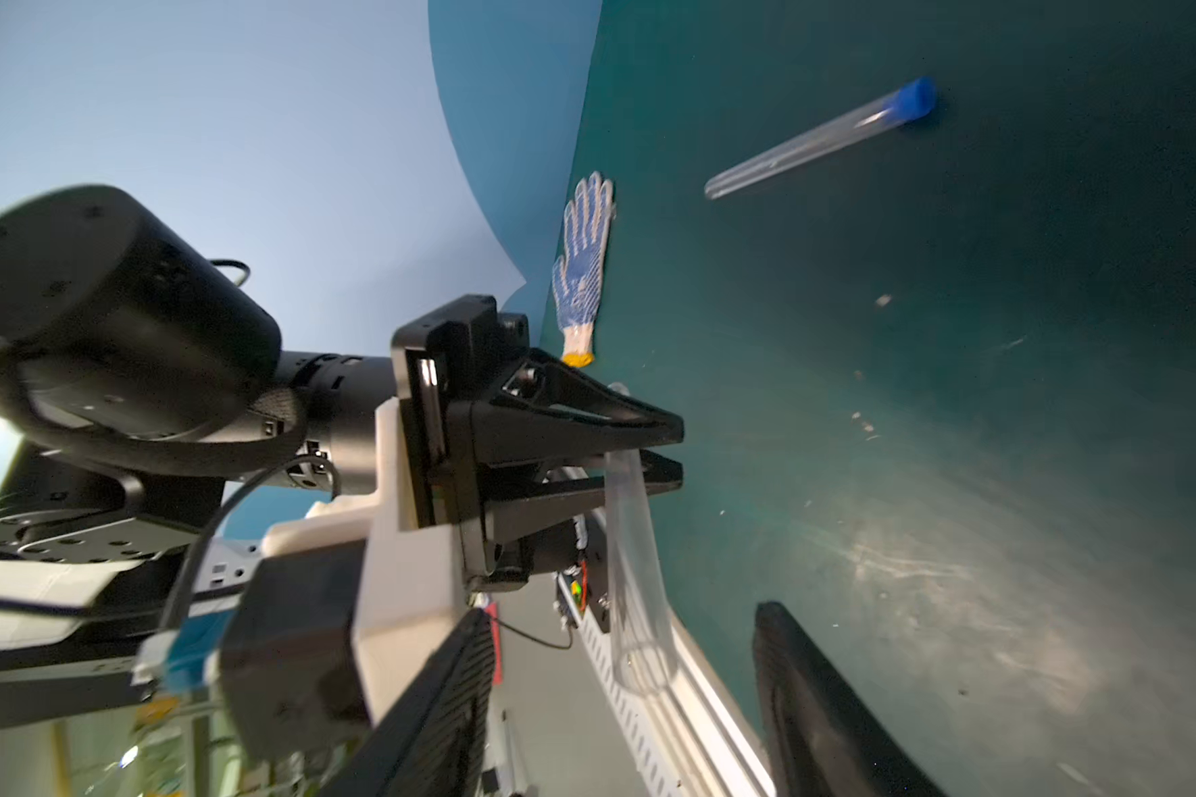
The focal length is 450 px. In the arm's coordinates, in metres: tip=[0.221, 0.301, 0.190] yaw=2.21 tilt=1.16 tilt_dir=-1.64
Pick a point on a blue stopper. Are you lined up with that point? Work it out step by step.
Blue stopper: pixel (916, 96)
Where the gripper would land if lowered straight down: (1007, 560)
Offset right in the image ≈ -0.005 m
Offset up in the image ≈ 0.194 m
Image right, in the arm's axes = (cos(yaw), sin(yaw)) = (cos(2.21), sin(2.21)) = (-0.597, 0.803)
Image up, in the arm's axes = (-sin(yaw), cos(yaw)) = (-0.803, -0.597)
Move = offset right × image right + offset up × image up = -0.005 × (-0.597, 0.803) + 0.194 × (-0.803, -0.597) = (-0.153, -0.120) m
Target = tip + move = (0.221, 0.301) + (-0.153, -0.120) = (0.068, 0.181) m
Distance to move = √((-0.153)² + (-0.120)²) = 0.194 m
Lined up (within 0.02 m)? 0.194 ≥ 0.02, so no
